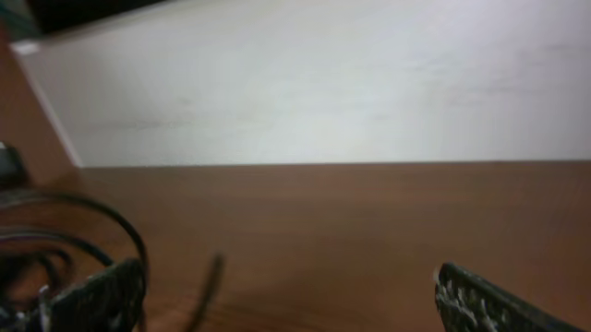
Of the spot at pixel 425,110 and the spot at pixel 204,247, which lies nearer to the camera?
spot at pixel 204,247
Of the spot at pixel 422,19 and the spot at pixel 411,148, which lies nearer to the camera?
spot at pixel 422,19
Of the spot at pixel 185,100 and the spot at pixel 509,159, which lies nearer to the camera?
spot at pixel 509,159
